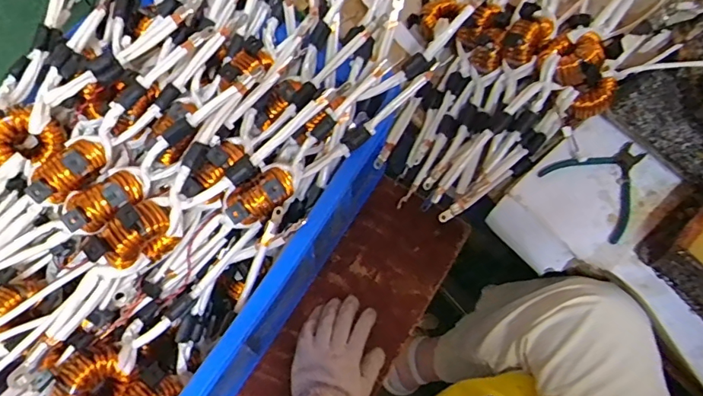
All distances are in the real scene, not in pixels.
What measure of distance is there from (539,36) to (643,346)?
41.5cm

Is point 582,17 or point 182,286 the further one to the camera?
point 582,17

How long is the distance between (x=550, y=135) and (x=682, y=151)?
0.619 ft

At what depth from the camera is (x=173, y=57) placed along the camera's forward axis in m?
0.555

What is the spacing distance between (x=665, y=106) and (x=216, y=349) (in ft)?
2.342

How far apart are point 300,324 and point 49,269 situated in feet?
1.059

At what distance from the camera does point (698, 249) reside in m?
0.554

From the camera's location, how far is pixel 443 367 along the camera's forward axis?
29.90 inches

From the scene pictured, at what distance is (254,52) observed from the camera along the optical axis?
0.593 m

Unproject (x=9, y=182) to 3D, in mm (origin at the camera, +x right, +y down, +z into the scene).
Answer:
(-394, -18, 556)

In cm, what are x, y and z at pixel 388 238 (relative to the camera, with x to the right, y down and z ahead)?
(5.8, 6.4, 75.4)

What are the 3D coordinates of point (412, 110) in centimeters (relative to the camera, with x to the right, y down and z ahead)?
(9.3, -13.2, 73.1)

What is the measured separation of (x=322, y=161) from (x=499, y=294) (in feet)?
1.235

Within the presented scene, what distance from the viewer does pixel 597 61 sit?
24.51 inches

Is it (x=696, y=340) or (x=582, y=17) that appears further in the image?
(x=582, y=17)

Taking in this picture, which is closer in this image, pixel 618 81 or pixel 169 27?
pixel 169 27

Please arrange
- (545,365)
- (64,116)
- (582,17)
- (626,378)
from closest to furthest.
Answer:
(626,378) < (545,365) < (64,116) < (582,17)

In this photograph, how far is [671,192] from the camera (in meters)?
0.651

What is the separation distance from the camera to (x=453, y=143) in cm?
70.4

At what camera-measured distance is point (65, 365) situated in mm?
491

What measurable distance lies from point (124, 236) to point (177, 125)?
0.436 ft

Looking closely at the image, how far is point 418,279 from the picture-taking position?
0.716m

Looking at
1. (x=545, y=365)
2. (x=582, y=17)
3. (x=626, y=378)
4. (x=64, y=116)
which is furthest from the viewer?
(x=582, y=17)
